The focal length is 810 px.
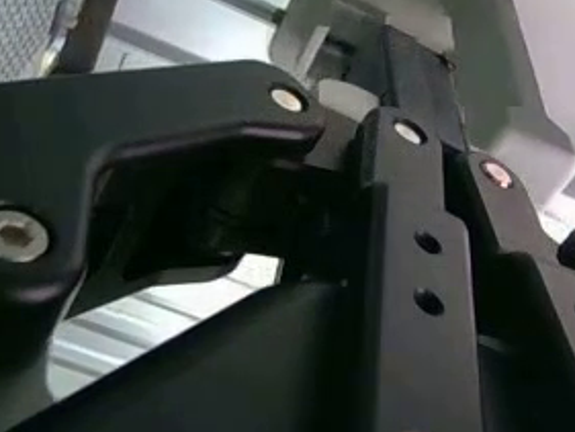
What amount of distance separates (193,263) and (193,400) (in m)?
0.041

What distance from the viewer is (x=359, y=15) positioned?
1.117 feet

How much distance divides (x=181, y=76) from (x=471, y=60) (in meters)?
0.201

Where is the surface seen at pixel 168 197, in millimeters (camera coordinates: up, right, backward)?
(3, -15, -107)

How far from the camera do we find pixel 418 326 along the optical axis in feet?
0.265

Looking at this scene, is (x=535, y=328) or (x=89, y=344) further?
(x=89, y=344)

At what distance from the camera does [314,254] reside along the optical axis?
0.374ft

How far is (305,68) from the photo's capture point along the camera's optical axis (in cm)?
32.9

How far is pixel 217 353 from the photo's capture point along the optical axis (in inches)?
3.11

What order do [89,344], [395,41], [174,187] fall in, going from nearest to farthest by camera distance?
[174,187]
[395,41]
[89,344]

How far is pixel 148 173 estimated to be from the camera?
98 mm

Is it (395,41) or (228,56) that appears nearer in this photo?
(395,41)

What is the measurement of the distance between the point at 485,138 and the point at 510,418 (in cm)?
15.3

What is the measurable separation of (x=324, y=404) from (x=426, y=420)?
12mm

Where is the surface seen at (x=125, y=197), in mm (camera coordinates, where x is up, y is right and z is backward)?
(2, -19, -98)

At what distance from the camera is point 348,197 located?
0.377 ft

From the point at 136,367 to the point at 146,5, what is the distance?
31.4cm

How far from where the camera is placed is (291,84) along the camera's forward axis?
122 millimetres

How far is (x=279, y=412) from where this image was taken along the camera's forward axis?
0.076 m

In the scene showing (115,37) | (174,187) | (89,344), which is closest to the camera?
(174,187)

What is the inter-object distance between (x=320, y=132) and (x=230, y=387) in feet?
0.165

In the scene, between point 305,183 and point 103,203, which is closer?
point 103,203

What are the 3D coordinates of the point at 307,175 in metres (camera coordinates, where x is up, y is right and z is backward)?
(0.006, 0.003, -0.118)
